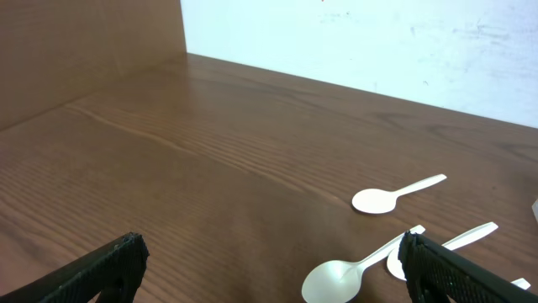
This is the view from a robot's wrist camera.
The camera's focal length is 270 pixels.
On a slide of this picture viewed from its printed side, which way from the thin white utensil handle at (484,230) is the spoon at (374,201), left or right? left
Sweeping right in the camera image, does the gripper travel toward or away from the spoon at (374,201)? toward
